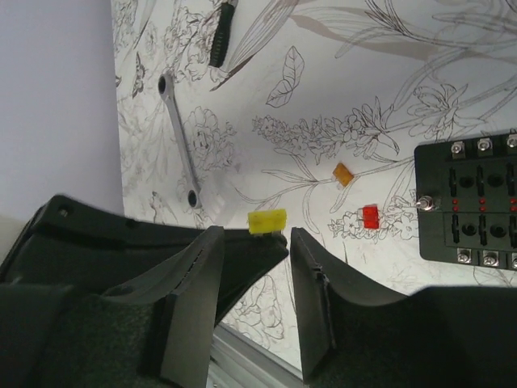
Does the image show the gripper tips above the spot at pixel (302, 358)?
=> Yes
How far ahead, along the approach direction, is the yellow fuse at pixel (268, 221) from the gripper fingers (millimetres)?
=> Roughly 12 millimeters
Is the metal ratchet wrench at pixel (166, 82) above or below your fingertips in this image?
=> Above
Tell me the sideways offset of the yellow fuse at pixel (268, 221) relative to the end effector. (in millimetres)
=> Right 9 millimeters
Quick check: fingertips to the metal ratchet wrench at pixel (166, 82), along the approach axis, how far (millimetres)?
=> Roughly 388 millimeters
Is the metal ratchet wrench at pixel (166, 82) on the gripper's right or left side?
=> Left
